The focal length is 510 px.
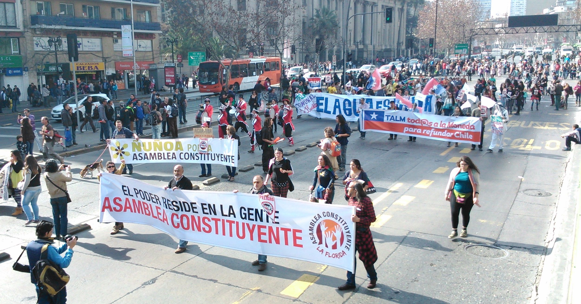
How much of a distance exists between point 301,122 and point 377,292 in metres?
18.4

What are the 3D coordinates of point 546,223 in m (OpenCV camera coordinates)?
(5.02, 1.40, 10.05)

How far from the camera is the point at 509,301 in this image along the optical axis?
6.87 meters

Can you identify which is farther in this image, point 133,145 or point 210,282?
point 133,145

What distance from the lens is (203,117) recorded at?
1850 cm

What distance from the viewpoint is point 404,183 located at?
13.1m

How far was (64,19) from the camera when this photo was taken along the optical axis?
145 ft

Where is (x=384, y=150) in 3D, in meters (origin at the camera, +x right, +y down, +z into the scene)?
(3.25, -0.06, 17.75)

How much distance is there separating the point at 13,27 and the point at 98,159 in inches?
1181

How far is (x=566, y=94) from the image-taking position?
29.3 m

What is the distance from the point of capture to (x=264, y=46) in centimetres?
7256

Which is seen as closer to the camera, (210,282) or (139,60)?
(210,282)

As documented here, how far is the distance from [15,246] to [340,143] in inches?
332

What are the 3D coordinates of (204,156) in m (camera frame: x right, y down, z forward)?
(-2.28, 0.11, 13.61)

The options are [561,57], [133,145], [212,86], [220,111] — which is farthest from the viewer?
[561,57]

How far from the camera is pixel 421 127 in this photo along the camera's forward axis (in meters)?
18.8

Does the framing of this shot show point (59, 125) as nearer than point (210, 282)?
No

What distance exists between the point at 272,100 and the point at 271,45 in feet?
104

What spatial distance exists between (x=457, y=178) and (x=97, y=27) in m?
45.3

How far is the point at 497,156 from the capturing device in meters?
16.6

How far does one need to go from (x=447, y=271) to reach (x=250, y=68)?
1447 inches

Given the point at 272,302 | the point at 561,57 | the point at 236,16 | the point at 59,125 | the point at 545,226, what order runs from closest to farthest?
the point at 272,302 → the point at 545,226 → the point at 59,125 → the point at 236,16 → the point at 561,57

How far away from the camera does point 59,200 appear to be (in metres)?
9.05
